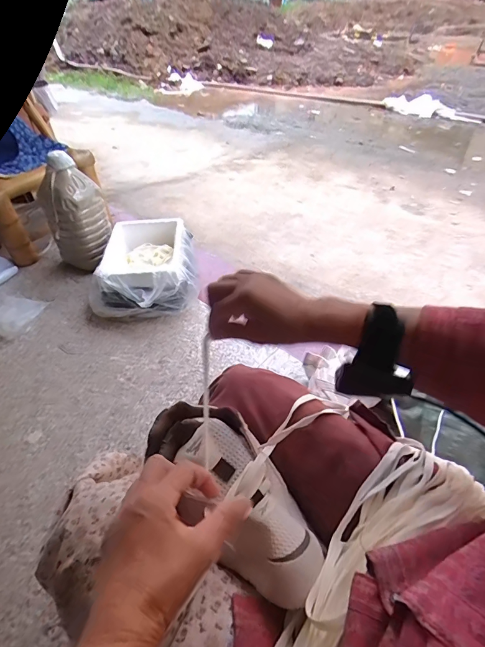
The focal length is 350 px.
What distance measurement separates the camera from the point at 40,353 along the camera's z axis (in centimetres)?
107.7

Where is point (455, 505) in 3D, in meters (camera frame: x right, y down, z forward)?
(0.197, 0.169, 0.329)

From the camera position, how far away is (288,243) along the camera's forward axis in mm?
1647

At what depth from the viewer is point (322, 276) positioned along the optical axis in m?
1.431

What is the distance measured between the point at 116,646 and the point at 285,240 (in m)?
1.606

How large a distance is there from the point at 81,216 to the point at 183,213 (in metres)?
0.643

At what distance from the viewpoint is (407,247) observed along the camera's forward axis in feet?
5.665

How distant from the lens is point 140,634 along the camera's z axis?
0.207 m

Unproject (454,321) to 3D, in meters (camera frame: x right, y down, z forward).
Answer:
(0.197, -0.001, 0.329)

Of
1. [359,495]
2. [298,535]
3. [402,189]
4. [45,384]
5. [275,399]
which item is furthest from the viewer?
[402,189]

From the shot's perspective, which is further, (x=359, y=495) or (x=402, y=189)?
(x=402, y=189)

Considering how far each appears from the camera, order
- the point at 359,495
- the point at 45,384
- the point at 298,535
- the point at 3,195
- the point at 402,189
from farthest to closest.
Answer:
the point at 402,189
the point at 3,195
the point at 45,384
the point at 359,495
the point at 298,535

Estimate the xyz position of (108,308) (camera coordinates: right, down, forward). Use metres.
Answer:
(-0.427, -0.047, 1.131)

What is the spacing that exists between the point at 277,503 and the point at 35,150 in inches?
68.12

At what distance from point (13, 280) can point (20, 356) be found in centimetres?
41.8

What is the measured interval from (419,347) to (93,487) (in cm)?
34.5

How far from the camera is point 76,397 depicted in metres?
0.962

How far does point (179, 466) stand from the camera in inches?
11.81

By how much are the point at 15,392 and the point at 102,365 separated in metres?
0.232

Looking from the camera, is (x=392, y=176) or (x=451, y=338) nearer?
(x=451, y=338)

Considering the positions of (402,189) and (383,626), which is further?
(402,189)

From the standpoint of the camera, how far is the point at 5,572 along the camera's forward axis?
2.203 feet

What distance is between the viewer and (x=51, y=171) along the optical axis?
1171 mm
